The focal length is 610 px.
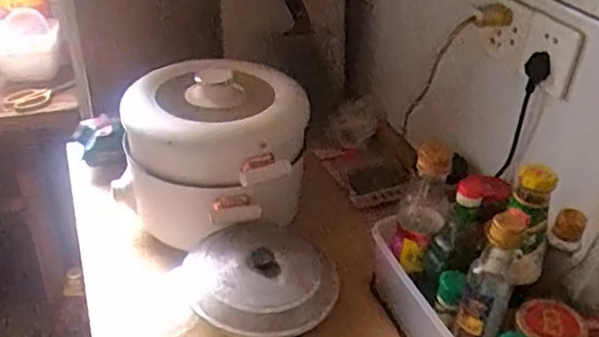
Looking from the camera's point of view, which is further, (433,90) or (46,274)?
(46,274)

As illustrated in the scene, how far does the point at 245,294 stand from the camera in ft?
2.374

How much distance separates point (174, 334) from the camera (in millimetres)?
762

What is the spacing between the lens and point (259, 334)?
71.2cm

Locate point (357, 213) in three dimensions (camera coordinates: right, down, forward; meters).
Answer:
(0.098, 0.076, 1.040)

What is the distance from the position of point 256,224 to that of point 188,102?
193 millimetres

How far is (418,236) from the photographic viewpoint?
2.580 ft

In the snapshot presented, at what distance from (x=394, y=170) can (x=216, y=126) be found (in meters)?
0.371

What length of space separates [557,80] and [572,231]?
0.182 meters

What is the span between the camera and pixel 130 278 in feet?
2.781

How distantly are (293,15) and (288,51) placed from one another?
0.107 m

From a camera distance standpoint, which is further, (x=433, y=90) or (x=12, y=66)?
(x=12, y=66)

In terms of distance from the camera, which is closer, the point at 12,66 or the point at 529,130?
the point at 529,130

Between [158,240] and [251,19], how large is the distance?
52.7cm

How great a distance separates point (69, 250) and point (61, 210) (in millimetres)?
118

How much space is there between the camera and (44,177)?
57.53 inches

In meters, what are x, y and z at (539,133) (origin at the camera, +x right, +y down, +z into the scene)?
(0.304, -0.045, 0.788)

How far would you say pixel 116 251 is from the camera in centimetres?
91.8

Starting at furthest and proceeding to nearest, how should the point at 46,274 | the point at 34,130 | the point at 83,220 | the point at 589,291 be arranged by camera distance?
the point at 46,274
the point at 34,130
the point at 83,220
the point at 589,291

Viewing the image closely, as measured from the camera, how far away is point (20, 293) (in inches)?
63.36

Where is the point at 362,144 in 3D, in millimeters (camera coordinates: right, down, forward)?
(112, -43, 1103)

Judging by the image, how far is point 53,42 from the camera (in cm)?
150.6

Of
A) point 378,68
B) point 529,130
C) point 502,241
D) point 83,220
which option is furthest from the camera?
point 378,68
